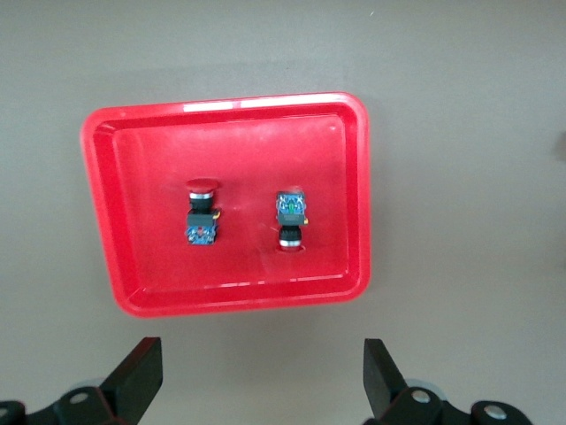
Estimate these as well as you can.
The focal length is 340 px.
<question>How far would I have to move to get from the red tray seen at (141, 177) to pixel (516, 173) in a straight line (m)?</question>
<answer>0.486 metres</answer>
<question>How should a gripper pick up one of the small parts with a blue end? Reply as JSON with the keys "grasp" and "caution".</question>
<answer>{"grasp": "close the jaws gently on the sides of the part's body", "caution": "avoid pulling on the small yellow tab"}</answer>
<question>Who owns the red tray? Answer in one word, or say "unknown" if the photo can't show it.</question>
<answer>Unknown</answer>
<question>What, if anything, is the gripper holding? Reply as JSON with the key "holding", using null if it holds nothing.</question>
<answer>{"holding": null}</answer>
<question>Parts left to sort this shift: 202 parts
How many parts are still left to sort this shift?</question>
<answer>202 parts</answer>
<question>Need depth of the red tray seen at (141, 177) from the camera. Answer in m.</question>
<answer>0.428 metres</answer>
